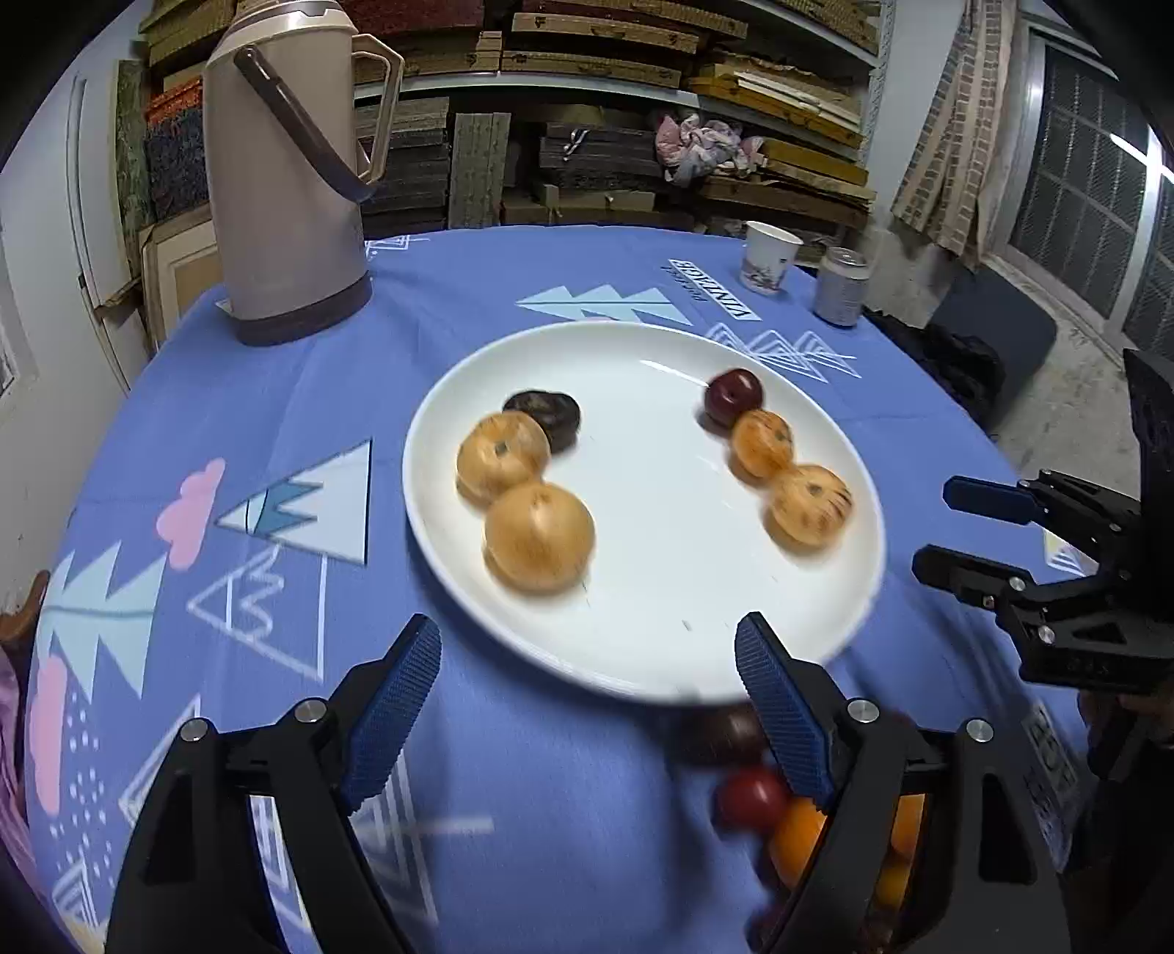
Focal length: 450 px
Prompt: The tan blob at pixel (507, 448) is the target. Does the paper cup need to go farther from the camera or closer to it to reach it? Answer with one word.
Response: closer

Prompt: Should the paper cup go down or up in the frame in order to reach the tan blob?
Response: down

Prompt: Given that the white plate at pixel (687, 558) won't move, must the tan blob go left or right to reach it?
Response: right

Prompt: The paper cup doesn't move. Which direction in the frame, up or down, does the white plate at pixel (687, 558) have to travel to reach it?
Response: up

Prompt: Seen from the wrist camera, is moving the plain yellow-tan round fruit at pixel (540, 531) toward the paper cup a move to the right or to the left?
Response: right

Prompt: in the picture, is the plain yellow-tan round fruit at pixel (540, 531) down or up relative to the paper cup?
Response: down

